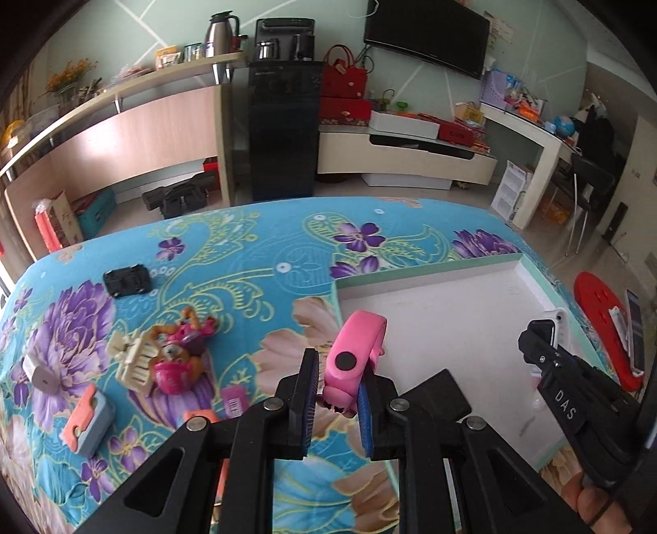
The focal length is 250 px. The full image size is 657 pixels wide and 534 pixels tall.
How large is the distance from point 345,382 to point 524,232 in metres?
1.889

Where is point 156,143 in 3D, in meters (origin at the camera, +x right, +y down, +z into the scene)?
(-0.911, -0.755, 0.900)

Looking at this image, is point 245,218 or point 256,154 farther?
point 256,154

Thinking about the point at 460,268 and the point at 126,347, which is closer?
the point at 126,347

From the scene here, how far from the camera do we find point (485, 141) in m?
1.538

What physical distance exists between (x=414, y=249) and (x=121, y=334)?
338 millimetres

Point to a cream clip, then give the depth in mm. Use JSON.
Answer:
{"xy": [136, 362], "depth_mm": 154}

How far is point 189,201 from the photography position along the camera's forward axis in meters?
0.972

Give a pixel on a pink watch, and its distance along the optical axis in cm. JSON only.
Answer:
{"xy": [349, 362], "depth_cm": 10.0}

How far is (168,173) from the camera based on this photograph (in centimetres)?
117.0

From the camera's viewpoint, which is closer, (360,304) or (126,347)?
(126,347)

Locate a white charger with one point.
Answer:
[41, 374]

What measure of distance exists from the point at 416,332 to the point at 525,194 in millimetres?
1693

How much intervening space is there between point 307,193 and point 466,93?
58.90 inches

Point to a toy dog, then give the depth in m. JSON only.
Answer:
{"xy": [181, 357], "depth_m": 0.169}

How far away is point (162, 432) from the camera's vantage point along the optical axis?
14.5 cm

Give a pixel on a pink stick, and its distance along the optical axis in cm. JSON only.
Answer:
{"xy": [234, 401], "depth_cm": 16.8}

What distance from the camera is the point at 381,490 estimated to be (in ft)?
0.445

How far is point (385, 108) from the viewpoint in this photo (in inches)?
49.69

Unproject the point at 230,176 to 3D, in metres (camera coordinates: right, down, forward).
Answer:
(-0.439, -0.485, 0.944)

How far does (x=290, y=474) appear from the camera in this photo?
0.141 metres

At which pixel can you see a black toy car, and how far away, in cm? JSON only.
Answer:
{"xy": [126, 279], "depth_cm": 21.5}

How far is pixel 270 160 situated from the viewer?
1.056m
